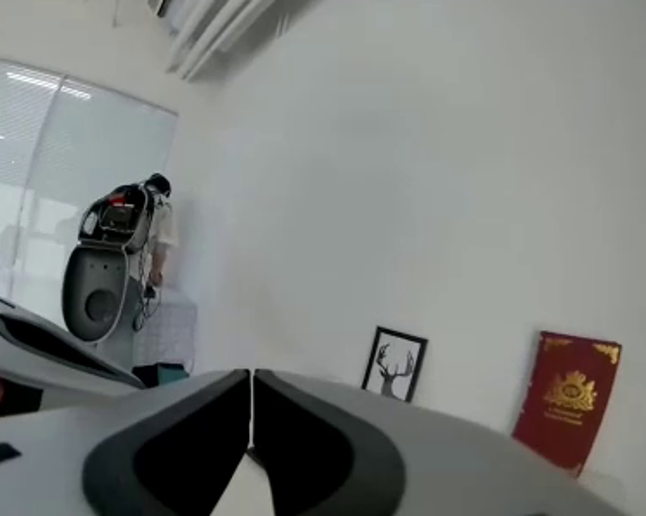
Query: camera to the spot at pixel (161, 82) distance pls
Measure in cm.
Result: 193.3cm.
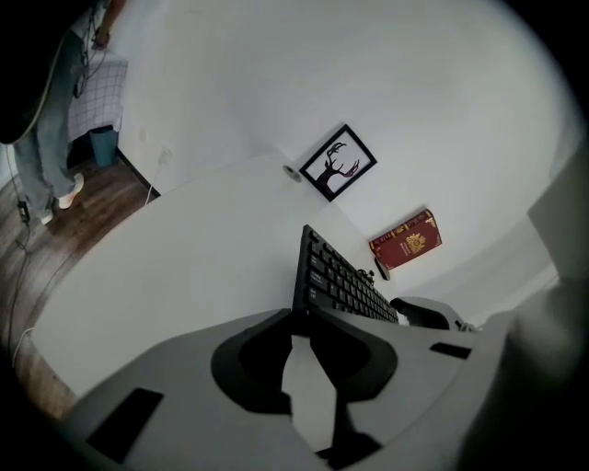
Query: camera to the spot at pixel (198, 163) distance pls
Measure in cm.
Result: 49.9cm.
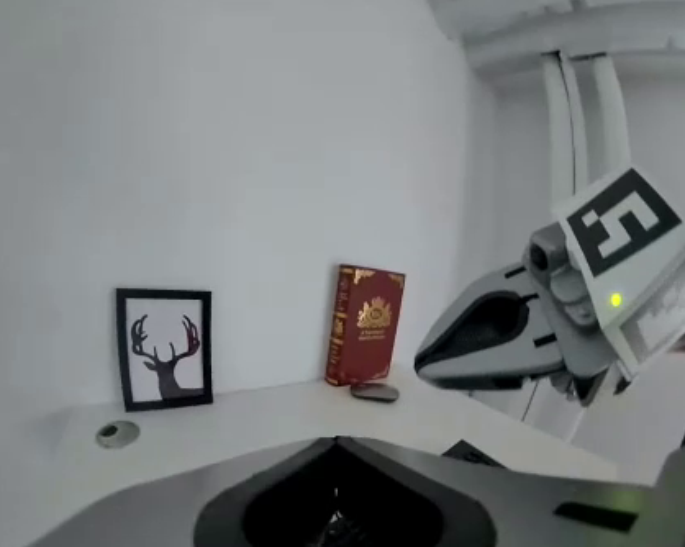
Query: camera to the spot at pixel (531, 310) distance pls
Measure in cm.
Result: 14.4cm.
